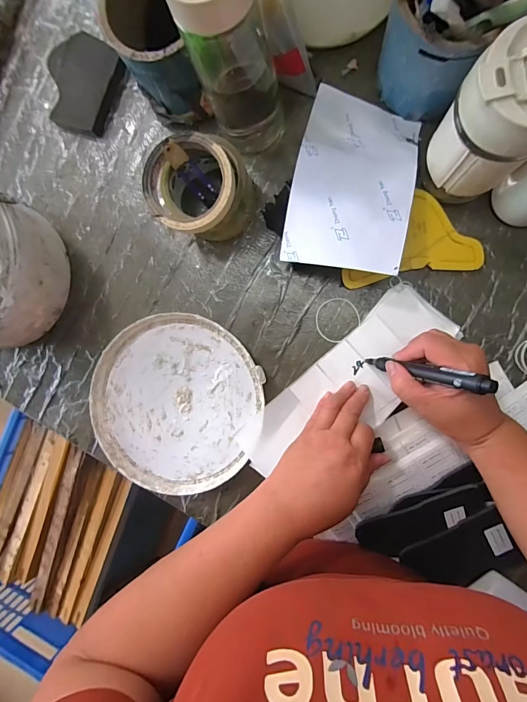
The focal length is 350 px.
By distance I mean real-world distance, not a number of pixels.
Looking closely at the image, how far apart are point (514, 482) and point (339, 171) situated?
0.328 meters

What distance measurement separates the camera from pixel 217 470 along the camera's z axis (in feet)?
1.421

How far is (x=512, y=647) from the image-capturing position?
0.651 feet

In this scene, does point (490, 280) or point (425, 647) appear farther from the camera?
point (490, 280)

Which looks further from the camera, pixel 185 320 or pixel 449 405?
pixel 185 320

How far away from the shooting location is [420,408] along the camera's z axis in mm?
320

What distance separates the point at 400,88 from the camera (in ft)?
1.177

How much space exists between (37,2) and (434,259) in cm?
57.7

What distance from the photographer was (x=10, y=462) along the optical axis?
2.304 ft

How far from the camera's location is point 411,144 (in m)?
0.377

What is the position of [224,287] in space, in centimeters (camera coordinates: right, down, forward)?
(-4.7, -7.7, 42.9)

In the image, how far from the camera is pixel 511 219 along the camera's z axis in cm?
36.6

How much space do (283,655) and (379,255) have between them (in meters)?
0.312

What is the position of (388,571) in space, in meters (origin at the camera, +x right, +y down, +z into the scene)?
(0.139, 0.246, 0.394)

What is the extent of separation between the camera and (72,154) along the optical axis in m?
0.444

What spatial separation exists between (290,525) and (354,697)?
0.444 feet

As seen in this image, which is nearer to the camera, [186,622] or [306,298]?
[186,622]

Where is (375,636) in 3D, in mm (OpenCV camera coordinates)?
(66, 167, 207)

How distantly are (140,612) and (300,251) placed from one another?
349 mm

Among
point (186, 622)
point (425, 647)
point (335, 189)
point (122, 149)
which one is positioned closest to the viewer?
point (425, 647)

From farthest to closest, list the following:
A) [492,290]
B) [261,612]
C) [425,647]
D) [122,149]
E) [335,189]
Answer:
[122,149] > [492,290] > [335,189] > [261,612] > [425,647]

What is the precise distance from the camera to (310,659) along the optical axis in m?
0.193

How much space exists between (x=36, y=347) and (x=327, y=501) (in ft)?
1.360
